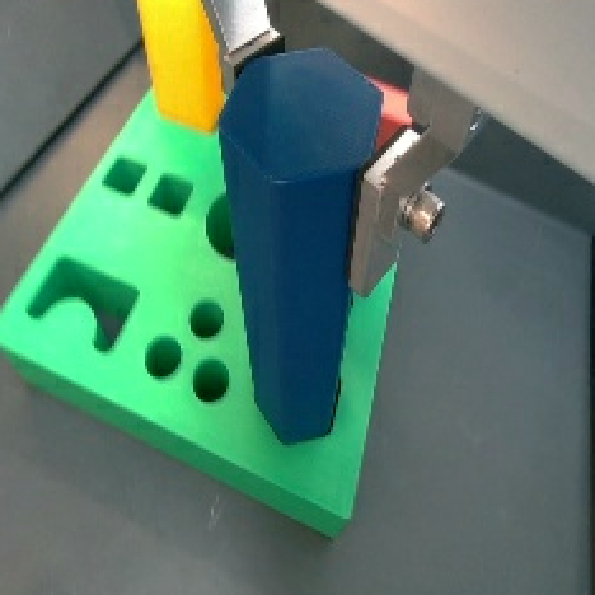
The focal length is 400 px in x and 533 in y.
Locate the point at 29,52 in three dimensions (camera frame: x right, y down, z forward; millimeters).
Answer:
(-249, -171, 358)

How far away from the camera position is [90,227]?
27.3 cm

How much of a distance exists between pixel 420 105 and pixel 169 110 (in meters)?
0.261

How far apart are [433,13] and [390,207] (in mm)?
51

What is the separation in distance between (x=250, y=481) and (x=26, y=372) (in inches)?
6.19

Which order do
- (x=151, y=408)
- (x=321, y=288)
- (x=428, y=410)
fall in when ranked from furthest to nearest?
(x=428, y=410) > (x=151, y=408) > (x=321, y=288)

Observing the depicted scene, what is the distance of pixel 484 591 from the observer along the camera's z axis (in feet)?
0.814

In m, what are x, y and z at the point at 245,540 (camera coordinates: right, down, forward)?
(-0.033, 0.114, 0.248)

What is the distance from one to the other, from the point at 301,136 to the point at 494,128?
0.314 metres

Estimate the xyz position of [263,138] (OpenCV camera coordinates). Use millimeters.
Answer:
(-11, -37, 122)

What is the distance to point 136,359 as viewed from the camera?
0.237 metres

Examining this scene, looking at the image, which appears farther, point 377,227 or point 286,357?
point 286,357

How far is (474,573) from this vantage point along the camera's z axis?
0.252m

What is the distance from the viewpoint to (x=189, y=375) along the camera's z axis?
0.774 ft

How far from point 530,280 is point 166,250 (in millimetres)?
305

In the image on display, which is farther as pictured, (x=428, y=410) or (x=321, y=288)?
(x=428, y=410)

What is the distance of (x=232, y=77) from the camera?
147mm

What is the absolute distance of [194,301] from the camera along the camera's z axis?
10.11 inches

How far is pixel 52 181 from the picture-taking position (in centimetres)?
35.0

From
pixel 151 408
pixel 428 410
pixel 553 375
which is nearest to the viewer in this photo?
pixel 151 408

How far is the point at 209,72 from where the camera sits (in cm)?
29.1

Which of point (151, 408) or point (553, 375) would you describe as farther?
point (553, 375)

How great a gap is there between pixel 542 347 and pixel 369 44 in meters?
0.253
